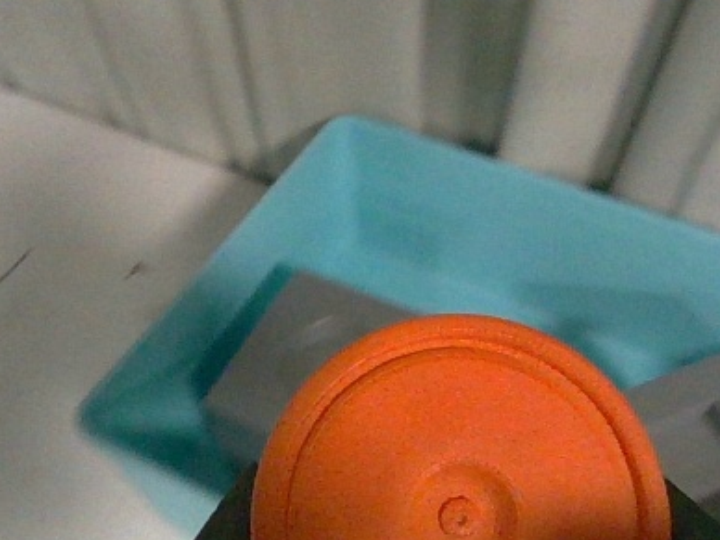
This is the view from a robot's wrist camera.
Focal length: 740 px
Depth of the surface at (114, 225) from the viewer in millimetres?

493 mm

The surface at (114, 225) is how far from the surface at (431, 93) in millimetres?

227 mm

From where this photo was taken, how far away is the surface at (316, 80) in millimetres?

450 mm

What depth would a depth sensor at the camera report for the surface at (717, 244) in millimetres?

366 mm

